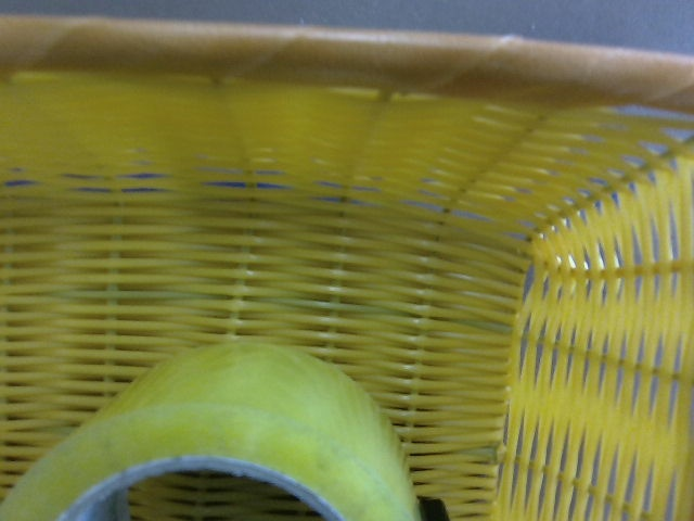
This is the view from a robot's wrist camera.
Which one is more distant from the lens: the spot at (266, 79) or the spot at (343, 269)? the spot at (343, 269)
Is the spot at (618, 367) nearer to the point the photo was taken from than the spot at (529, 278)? yes
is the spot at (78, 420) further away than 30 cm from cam no
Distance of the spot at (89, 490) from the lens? 10.4 cm
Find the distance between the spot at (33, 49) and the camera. 10.4 cm
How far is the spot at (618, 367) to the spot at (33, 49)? 16.5 cm
